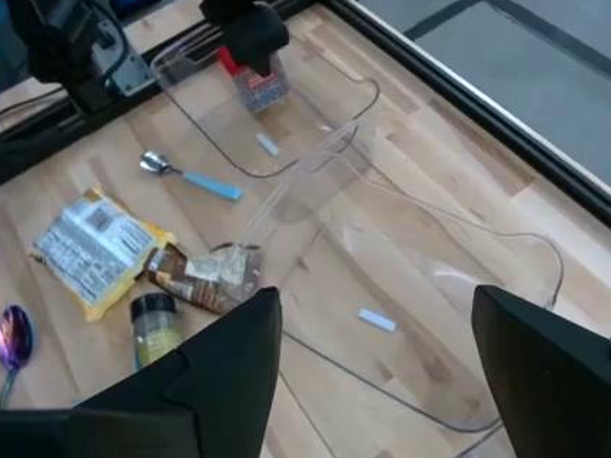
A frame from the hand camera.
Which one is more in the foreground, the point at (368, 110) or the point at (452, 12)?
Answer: the point at (368, 110)
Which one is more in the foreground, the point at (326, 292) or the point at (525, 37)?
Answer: the point at (326, 292)
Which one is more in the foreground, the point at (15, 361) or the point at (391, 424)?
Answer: the point at (391, 424)
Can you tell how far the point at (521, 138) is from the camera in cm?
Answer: 52.2cm
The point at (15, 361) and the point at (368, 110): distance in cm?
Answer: 49.4cm
